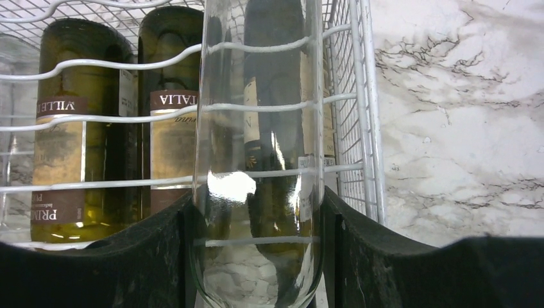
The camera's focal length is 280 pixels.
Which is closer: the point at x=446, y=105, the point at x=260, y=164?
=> point at x=260, y=164
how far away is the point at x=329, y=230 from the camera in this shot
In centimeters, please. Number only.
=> 10.5
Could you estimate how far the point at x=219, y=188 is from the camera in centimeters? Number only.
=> 11.0
